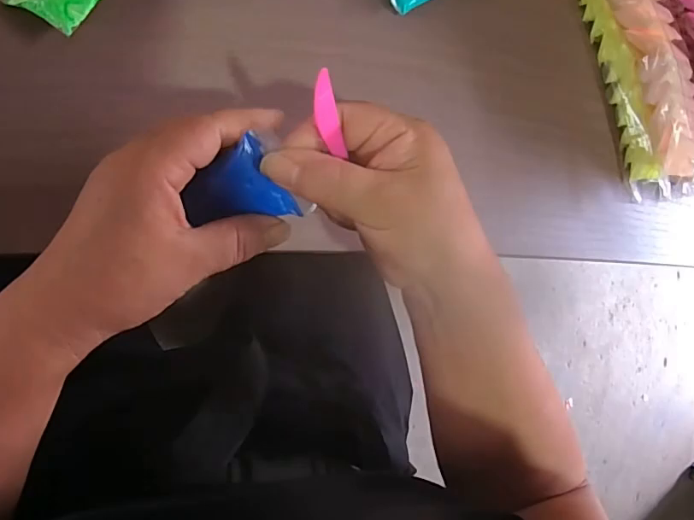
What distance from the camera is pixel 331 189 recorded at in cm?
24.1

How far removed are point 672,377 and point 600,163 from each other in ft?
4.565

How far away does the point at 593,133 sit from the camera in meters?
0.460

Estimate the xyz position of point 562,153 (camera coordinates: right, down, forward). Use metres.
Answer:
(0.193, -0.096, 0.436)

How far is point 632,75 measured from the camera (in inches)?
17.30

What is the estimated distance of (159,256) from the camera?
218mm

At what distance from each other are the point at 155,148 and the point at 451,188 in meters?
0.141

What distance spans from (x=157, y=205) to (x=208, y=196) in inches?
1.50

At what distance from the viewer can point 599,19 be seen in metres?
0.455

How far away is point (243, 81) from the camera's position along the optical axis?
0.338 m

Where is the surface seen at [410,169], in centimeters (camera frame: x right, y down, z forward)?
(3.0, -4.2, 24.4)

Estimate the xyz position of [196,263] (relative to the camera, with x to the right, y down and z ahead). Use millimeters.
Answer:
(-68, 1, 233)

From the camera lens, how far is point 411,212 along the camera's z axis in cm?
24.6

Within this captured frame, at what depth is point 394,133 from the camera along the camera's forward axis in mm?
250

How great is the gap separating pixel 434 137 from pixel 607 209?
0.288m

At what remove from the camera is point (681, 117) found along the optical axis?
40.0 centimetres

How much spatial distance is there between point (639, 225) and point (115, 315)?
0.487m
